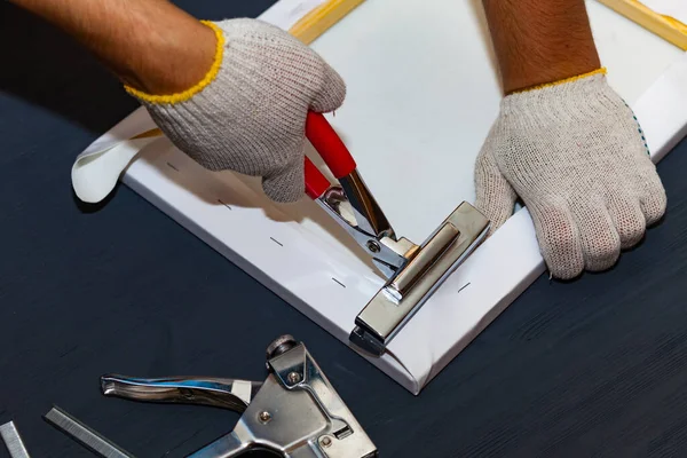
Operator: Distance from the white knitted glove at column 251, row 105 to the chrome metal tool at column 384, row 241?
Robot: About 13.2 centimeters.
Operator: Ignore everything else; how wide is the white knitted glove at column 251, row 105?
Robot: Something like 10.7 centimeters.
Operator: How far should the jaws open to grab the chrome metal tool at column 384, row 241?
Robot: The chrome metal tool at column 384, row 241: about 11.9 centimeters.
Operator: From the camera, how far is the chrome metal tool at column 384, row 241?
Robot: 89.7 centimeters, roughly.
Operator: What's the distance from my viewpoint to the white knitted glove at column 251, row 105?
Robot: 84.2 centimeters or so.
